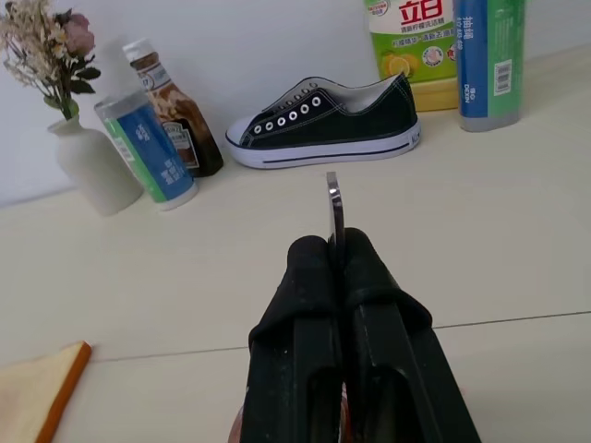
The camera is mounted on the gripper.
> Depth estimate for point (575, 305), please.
The depth is 21.1 centimetres.
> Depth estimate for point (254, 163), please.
The depth is 48.6 centimetres.
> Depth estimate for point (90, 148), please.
The depth is 50.2 centimetres.
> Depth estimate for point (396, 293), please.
The depth is 6.7 centimetres.
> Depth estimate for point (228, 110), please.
The depth is 58.0 centimetres.
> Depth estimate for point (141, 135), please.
The depth is 43.6 centimetres.
